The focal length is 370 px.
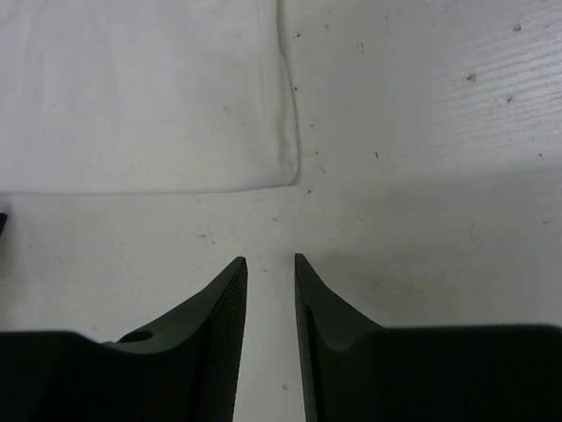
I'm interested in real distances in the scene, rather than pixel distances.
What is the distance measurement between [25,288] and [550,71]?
429mm

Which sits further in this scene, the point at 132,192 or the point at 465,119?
the point at 132,192

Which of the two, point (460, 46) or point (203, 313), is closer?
point (203, 313)

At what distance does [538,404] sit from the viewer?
2.9 cm

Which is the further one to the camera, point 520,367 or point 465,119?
point 465,119

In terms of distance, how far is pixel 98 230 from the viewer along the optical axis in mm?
273

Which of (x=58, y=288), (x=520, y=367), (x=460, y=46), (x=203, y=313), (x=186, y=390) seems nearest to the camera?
(x=520, y=367)

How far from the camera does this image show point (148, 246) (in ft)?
0.797

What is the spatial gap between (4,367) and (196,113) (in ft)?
0.612

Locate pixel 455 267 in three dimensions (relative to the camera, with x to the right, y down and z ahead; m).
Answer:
(0.067, 0.022, 0.142)

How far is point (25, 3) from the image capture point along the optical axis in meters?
0.288

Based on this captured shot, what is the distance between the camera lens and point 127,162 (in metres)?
0.244

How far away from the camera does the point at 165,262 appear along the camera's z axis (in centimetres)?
23.6

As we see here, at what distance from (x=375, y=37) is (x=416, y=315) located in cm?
11.4

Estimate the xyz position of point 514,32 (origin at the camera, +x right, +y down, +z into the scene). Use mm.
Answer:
(77, -59, 123)

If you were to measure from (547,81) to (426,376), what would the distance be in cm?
12.9

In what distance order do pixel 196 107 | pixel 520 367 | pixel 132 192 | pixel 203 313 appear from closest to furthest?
pixel 520 367 < pixel 203 313 < pixel 196 107 < pixel 132 192

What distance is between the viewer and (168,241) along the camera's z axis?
0.232m

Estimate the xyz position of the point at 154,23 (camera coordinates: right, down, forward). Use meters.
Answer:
(-0.073, -0.108, 0.214)

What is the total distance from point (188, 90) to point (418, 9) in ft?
0.404

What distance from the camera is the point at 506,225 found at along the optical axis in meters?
0.131

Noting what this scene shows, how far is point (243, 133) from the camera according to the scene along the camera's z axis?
0.621 ft

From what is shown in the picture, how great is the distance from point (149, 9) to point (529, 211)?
0.218 metres
